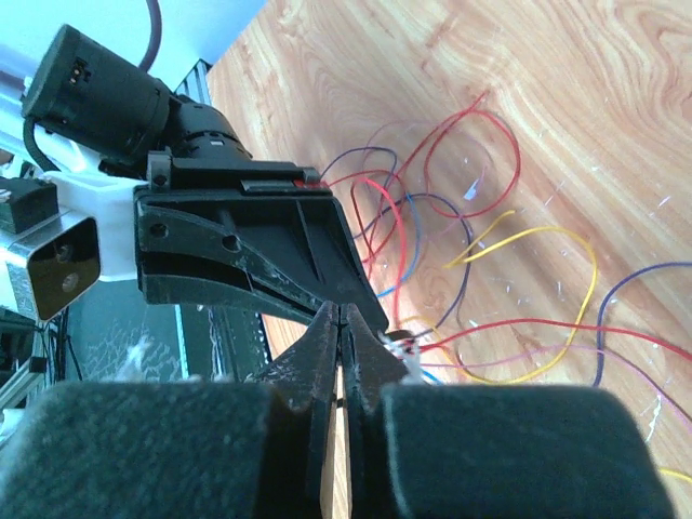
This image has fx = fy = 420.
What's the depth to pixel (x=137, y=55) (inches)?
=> Pixel (x=137, y=55) sits about 26.4 inches away.
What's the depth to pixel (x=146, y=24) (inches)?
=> Pixel (x=146, y=24) sits about 25.2 inches away.
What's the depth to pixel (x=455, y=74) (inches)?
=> Pixel (x=455, y=74) sits about 13.8 inches away.
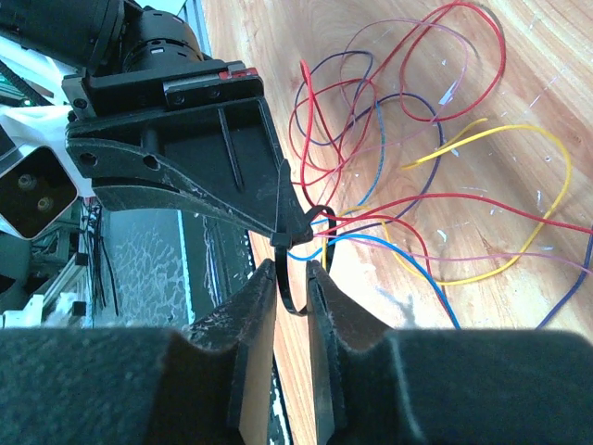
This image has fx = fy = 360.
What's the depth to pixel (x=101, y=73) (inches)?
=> Pixel (x=101, y=73) sits about 9.0 inches away.
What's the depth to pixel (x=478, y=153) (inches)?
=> Pixel (x=478, y=153) sits about 9.0 inches away.
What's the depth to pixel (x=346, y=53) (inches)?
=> Pixel (x=346, y=53) sits about 13.1 inches away.
